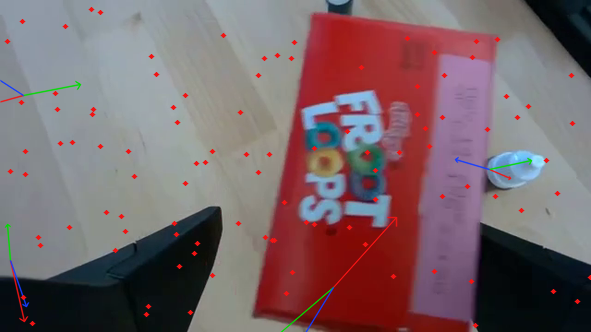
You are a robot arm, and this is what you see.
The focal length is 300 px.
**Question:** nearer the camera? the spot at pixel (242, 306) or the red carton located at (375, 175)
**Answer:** The red carton located at (375, 175).

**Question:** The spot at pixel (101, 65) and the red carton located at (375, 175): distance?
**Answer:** 23.0 centimetres.

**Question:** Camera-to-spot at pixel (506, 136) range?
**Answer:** 18.2 centimetres.

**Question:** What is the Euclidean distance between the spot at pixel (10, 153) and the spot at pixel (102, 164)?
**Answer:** 6.9 centimetres.

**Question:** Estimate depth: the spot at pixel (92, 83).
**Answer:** 20.9 centimetres.

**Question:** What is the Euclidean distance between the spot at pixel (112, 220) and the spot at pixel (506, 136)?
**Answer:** 25.2 centimetres.

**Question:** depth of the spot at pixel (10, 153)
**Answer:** 20.3 centimetres.

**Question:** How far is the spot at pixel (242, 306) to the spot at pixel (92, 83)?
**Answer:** 18.4 centimetres.

